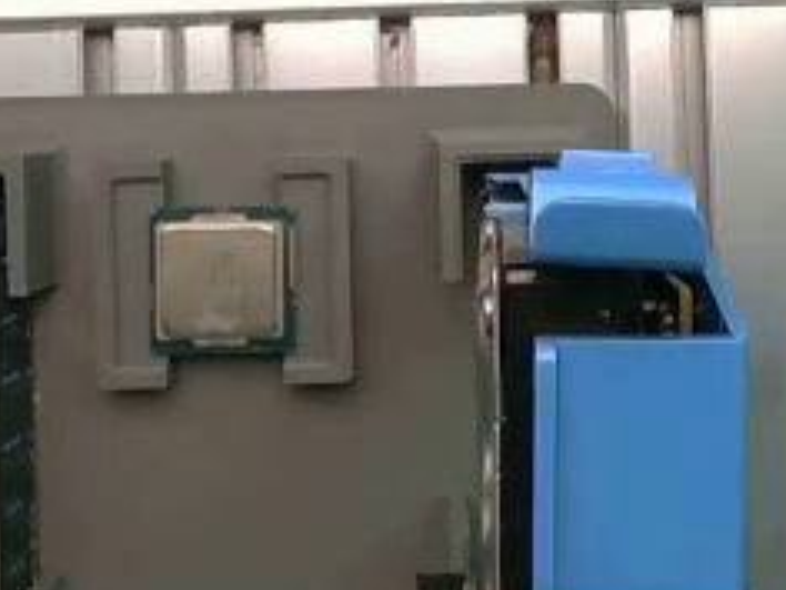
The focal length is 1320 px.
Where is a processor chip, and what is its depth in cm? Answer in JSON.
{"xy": [224, 265], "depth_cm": 33.4}
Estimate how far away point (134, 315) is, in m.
0.337
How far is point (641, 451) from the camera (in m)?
0.118
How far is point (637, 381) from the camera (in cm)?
11.8
